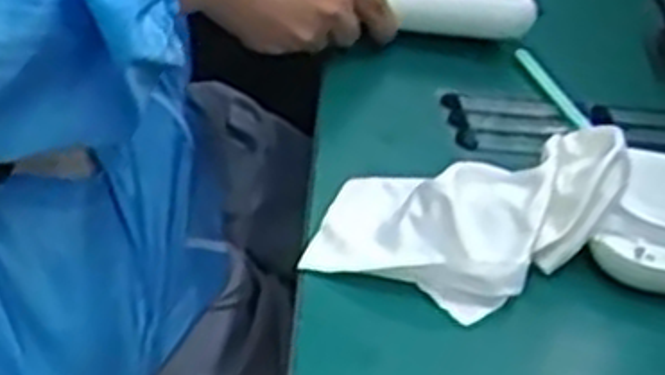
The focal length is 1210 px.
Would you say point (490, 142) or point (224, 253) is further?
point (224, 253)

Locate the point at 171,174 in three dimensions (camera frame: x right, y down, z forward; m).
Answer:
(-0.101, -0.008, 0.759)

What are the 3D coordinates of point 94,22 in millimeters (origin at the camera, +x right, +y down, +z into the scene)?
(-113, -78, 571)

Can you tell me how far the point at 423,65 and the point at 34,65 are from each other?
0.724 feet

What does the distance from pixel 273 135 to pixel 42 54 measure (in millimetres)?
311

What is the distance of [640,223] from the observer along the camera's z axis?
551 millimetres

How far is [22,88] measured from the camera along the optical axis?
592 mm

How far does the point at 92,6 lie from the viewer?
0.569 metres

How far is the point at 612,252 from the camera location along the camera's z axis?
54.1cm

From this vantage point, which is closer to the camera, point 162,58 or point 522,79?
point 162,58

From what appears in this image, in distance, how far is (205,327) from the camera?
31.49 inches

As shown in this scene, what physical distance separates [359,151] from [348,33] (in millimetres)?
96

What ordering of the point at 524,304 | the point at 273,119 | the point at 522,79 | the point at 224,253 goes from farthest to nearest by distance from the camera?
the point at 273,119 → the point at 224,253 → the point at 522,79 → the point at 524,304

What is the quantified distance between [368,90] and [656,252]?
7.00 inches

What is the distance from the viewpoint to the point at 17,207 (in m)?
0.704

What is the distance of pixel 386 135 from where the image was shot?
610mm

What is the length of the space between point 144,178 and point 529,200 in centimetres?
29.2

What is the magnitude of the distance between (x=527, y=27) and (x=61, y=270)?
0.303m

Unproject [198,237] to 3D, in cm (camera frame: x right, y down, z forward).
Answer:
(-8.8, 3.3, 79.7)

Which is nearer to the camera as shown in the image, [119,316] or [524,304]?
[524,304]

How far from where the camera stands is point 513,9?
704 millimetres

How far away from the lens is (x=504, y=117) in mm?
654

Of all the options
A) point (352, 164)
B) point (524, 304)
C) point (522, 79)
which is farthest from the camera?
point (522, 79)
